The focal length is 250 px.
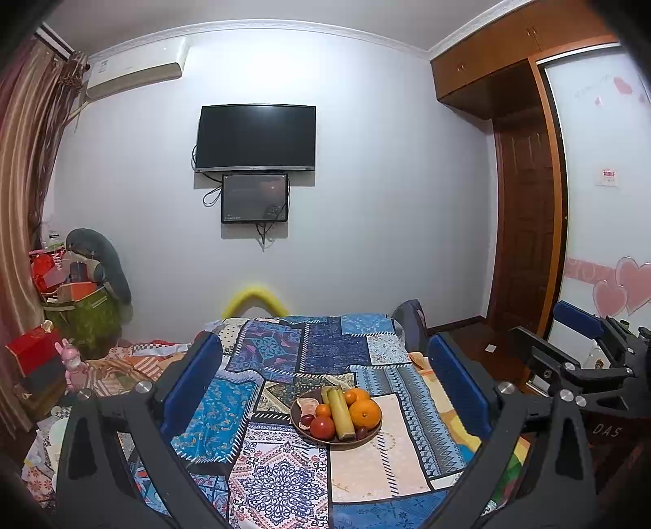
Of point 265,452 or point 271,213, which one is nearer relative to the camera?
point 265,452

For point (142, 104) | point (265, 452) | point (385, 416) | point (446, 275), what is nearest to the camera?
point (265, 452)

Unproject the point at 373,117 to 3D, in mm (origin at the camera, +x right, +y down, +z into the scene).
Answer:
(330, -1016, 1530)

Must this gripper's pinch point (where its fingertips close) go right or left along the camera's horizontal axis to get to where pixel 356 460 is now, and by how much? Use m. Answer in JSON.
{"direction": "right", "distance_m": 0.055}

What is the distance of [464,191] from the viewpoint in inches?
72.48

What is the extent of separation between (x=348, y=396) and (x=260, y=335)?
0.387 meters

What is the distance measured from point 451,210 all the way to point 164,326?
2304mm

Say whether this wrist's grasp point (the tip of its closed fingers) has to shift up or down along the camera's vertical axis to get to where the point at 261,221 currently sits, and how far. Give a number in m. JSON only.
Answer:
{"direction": "up", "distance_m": 0.274}

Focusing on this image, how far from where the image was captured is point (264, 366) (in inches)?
24.84

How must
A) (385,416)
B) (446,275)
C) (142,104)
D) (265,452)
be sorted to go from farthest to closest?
1. (446,275)
2. (142,104)
3. (385,416)
4. (265,452)

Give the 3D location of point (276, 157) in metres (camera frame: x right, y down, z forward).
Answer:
(-0.292, -0.615, 1.355)

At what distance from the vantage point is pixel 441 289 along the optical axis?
1930 millimetres

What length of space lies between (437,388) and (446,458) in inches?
9.12

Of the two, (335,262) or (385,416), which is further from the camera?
(335,262)

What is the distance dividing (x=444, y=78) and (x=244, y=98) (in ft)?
5.164

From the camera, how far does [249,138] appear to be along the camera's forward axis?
128.9 cm

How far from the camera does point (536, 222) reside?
1482mm

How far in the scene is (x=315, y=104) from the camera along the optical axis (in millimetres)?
1415

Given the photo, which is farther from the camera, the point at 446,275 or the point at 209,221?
the point at 446,275

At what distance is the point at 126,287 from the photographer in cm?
120.2

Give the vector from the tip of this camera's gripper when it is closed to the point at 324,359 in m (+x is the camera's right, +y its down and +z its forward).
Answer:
(-0.004, 0.252, 0.576)

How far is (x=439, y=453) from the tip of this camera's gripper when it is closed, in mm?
440

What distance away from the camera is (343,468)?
32.5 cm

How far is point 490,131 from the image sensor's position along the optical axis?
5.837 feet

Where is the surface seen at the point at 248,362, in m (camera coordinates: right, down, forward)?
(-0.208, 0.266, 0.611)

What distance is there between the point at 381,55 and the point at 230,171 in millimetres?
1500

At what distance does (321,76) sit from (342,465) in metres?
1.947
